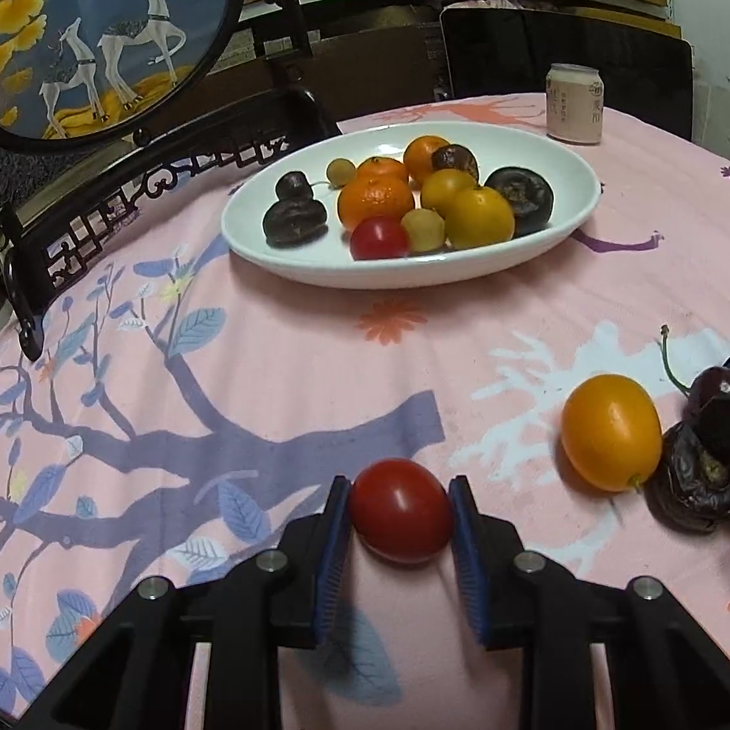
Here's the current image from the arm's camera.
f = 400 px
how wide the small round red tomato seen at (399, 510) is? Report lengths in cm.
My estimate is 2.7 cm.
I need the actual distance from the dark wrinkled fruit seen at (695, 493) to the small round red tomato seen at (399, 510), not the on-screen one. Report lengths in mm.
They're about 95 mm apart.
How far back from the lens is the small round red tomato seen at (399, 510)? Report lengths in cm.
About 10.3 cm.
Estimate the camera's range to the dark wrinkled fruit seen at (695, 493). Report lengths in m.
Around 0.098 m.
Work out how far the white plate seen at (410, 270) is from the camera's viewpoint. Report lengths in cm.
Close to 16.3 cm.
